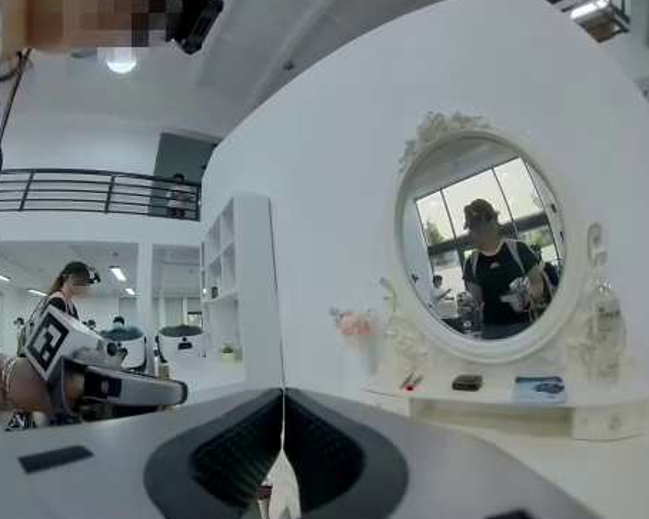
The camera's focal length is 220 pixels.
range to the spot at pixel <446, 246>: 63 cm
range to the spot at pixel <442, 375>: 54 cm
range to the spot at pixel <163, 100>: 321 cm
